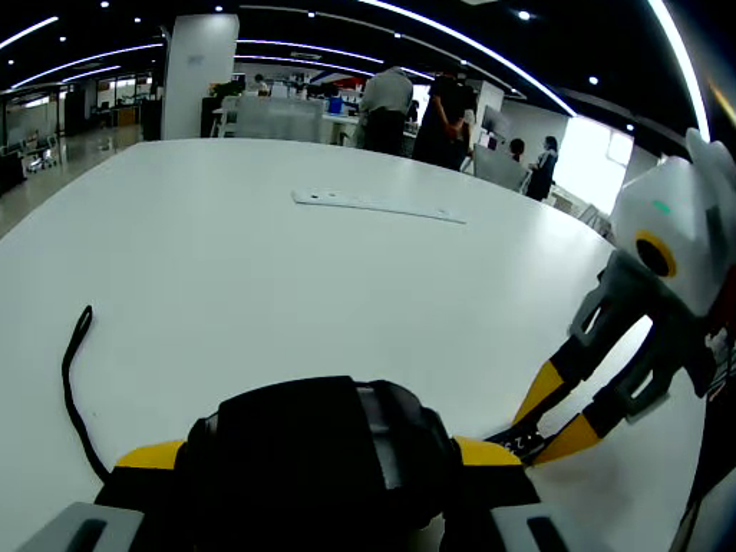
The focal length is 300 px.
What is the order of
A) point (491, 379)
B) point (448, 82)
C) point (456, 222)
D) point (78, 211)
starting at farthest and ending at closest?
point (448, 82) > point (456, 222) > point (78, 211) > point (491, 379)

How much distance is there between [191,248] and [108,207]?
0.635ft

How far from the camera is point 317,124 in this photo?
1.430 metres

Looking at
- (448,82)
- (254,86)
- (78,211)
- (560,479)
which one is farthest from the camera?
(254,86)

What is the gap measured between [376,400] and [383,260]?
0.244m

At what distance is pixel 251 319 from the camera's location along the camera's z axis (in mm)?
192

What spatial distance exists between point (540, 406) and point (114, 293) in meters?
0.310

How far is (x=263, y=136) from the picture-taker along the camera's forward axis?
4.425 ft

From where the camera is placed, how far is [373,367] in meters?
0.184

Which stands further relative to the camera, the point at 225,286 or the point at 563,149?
the point at 563,149

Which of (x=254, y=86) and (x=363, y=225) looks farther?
(x=254, y=86)

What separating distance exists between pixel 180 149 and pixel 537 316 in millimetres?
789

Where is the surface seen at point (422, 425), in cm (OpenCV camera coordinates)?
(1.5, 3.9, 7.3)

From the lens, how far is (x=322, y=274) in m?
0.259

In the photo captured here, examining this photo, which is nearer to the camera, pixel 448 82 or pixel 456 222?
pixel 456 222

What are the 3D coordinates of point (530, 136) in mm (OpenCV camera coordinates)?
(3523, -3025, 5346)

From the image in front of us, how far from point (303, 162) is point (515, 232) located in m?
0.470

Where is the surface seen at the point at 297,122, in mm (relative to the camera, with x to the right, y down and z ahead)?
(-336, -799, 1392)

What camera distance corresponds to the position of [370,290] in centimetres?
25.7

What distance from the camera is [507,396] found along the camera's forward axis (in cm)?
18.9

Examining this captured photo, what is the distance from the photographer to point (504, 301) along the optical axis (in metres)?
0.306

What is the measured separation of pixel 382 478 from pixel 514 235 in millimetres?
591

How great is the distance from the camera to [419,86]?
17.262 feet
